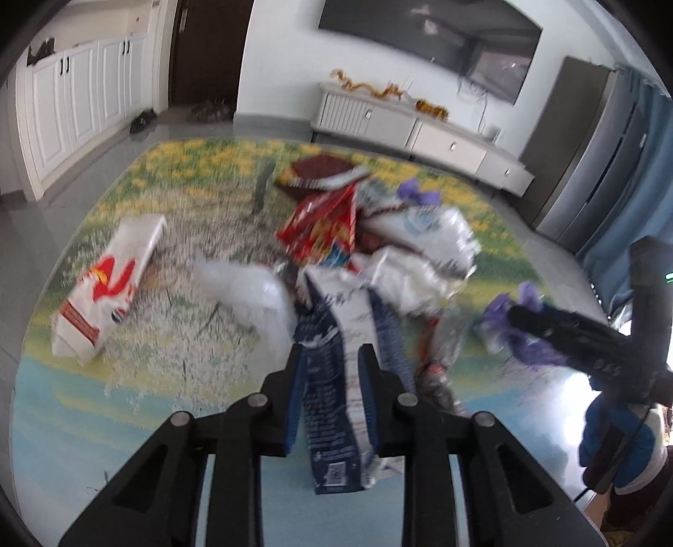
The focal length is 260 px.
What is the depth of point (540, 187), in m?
1.508
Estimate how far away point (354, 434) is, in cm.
10.1
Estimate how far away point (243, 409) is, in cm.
6.5
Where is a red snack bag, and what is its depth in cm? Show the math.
Location: (319, 234)
Edge pixels: (285, 225), (354, 225)
Size in pixels = 354 − 285 = 69 px
Actual size ≈ 4.7 cm
Distance from the camera = focal length × actual size ÷ size in pixels = 260 × 4.7 ÷ 69 = 17.7 cm
